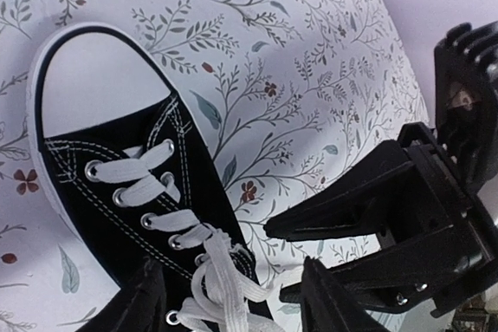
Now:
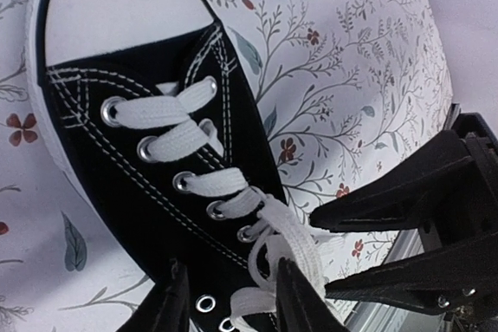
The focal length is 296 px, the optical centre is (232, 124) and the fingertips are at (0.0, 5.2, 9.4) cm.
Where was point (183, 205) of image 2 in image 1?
[150, 239]
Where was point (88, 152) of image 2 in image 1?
[77, 200]
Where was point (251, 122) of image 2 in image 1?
[206, 172]
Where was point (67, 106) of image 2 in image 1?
[60, 167]
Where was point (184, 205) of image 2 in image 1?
[150, 239]
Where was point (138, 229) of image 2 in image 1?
[116, 257]
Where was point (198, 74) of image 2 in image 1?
[158, 138]
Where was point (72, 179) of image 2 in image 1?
[66, 220]
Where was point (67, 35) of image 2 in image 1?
[57, 116]
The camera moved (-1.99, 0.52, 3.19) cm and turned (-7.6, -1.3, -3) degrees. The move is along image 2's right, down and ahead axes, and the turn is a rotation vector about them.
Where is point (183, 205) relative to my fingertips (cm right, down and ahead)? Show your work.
In image 1: (150, 239)
Lens distortion: too large to triangulate
Estimated depth ~ 10.2 cm
Right of the camera ~ -1.8 cm
Down from the camera ~ 2.9 cm
Offset = (right, down, depth) - fingertips = (-1.8, 2.9, 10.2) - (0.0, 5.2, 9.4) = (-1.8, -2.3, 0.8) cm
Between the fingers? no
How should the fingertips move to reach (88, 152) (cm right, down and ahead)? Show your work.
In image 1: (77, 200)
Lens distortion: too large to triangulate
Estimated depth ~ 8.6 cm
Right of the camera ~ -4.5 cm
Down from the camera ~ 0.9 cm
Offset = (right, down, depth) - fingertips = (-4.5, 0.9, 8.6) - (0.0, 5.2, 9.4) = (-4.5, -4.3, -0.8) cm
Between the fingers? no
